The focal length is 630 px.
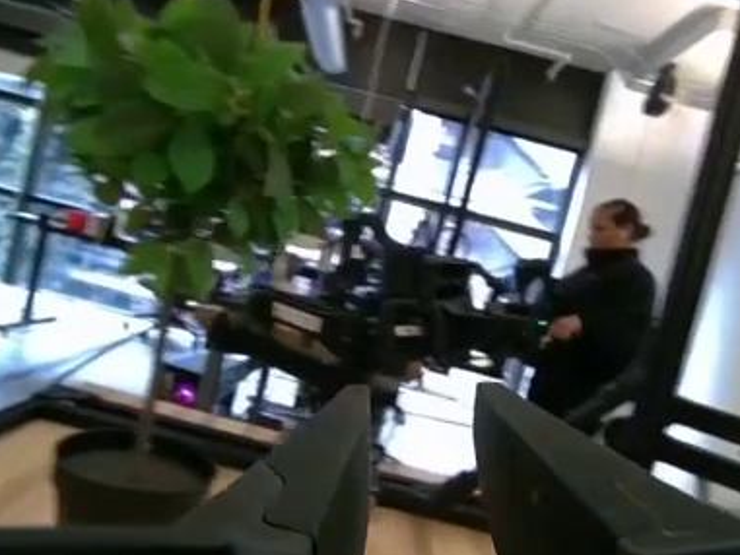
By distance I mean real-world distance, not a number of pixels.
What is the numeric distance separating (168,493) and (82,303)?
454.4 centimetres

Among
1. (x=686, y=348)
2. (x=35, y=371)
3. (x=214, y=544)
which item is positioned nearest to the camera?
(x=214, y=544)

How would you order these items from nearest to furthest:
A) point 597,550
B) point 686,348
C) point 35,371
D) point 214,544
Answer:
point 214,544 → point 597,550 → point 686,348 → point 35,371

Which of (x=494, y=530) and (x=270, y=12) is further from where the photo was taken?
(x=270, y=12)

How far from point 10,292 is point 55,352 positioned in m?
0.90

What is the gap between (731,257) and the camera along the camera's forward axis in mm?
4101

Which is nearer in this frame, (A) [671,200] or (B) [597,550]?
(B) [597,550]

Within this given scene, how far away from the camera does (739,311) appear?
3971 mm

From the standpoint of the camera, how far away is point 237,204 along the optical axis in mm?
374

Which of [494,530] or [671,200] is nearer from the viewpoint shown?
[494,530]

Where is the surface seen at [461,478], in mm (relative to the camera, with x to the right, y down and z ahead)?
(121, 266, 822)

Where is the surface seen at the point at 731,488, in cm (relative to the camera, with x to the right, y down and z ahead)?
(48.2, 28.1, 82.1)

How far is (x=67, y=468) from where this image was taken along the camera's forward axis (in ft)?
1.49

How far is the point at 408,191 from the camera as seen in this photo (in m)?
4.62

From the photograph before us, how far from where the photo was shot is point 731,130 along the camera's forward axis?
698mm

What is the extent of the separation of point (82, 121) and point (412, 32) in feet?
15.06

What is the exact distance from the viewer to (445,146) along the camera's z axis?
15.121 ft

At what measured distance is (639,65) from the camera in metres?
4.32

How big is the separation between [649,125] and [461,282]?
13.714 ft

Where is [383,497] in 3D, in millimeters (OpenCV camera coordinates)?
(17, 278, 783)

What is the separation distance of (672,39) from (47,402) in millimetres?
4315

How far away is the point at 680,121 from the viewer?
428.1 centimetres

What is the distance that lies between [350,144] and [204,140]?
113 mm
